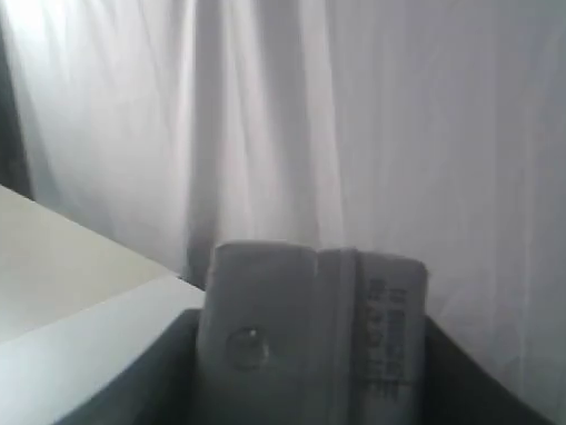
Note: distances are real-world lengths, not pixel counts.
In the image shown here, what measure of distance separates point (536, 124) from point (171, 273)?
848 mm

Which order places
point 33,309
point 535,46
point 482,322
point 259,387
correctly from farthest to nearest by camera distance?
point 33,309, point 482,322, point 535,46, point 259,387

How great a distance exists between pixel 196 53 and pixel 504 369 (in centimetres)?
70.3

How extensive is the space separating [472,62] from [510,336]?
37.5 cm

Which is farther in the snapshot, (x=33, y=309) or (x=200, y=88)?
(x=33, y=309)

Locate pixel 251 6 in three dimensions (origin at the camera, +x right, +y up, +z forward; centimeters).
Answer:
(-4.8, 31.9, 85.0)

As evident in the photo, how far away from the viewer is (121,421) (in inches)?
2.98

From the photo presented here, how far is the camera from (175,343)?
0.098m

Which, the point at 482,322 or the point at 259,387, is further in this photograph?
the point at 482,322

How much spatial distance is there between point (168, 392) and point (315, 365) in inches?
1.04

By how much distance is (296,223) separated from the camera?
3.365 ft

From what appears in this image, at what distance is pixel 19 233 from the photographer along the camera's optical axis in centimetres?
154.1

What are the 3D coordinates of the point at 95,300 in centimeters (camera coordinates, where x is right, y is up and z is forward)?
(-38.1, -18.0, 113.8)

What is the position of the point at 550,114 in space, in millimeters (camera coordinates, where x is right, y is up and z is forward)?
(307, 113, 620)

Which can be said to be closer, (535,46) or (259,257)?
(259,257)

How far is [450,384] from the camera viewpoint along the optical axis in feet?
0.280

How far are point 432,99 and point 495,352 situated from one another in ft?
1.211

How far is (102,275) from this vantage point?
1.247 metres

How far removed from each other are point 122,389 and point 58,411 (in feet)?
2.760

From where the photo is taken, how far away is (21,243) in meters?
1.477

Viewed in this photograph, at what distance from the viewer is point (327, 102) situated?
2.766ft

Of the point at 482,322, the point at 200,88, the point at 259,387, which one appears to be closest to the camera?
the point at 259,387

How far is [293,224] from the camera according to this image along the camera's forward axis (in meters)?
1.034
